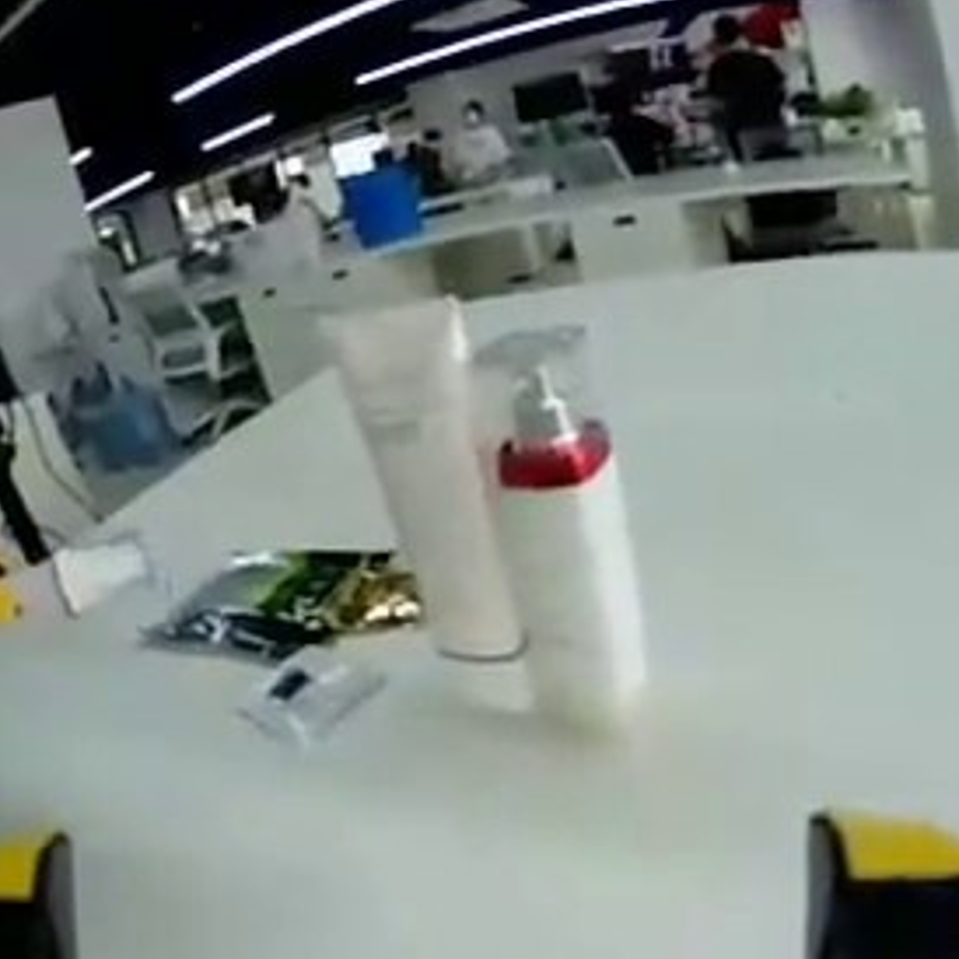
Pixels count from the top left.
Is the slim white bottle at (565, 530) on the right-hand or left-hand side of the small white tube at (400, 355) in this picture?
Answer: right
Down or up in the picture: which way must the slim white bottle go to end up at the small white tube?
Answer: up
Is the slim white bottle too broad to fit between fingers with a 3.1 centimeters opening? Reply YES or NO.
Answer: YES
